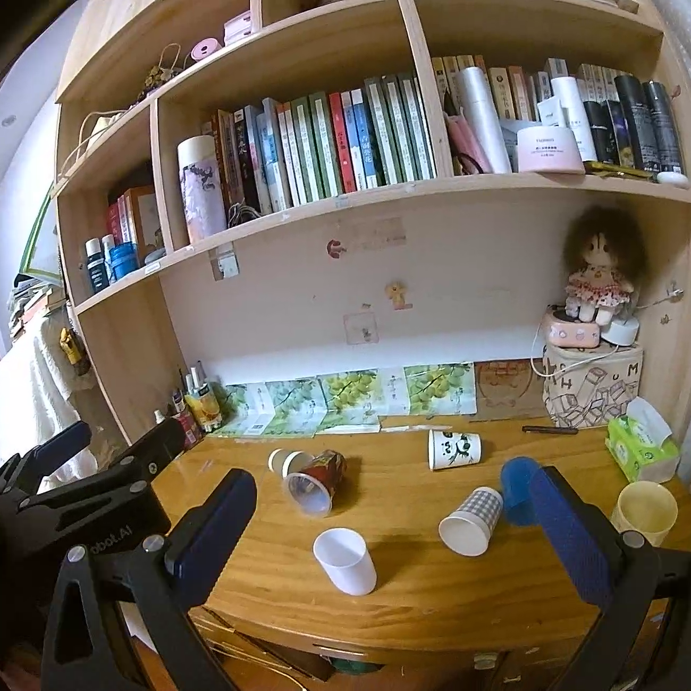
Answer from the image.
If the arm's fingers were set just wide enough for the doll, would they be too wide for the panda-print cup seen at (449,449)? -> yes
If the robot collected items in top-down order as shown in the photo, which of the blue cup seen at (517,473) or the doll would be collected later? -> the blue cup
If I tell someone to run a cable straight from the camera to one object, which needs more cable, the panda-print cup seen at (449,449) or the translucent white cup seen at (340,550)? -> the panda-print cup
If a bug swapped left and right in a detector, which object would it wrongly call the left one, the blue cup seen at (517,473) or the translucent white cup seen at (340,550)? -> the blue cup
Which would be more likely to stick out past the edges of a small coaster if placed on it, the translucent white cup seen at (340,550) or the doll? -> the doll
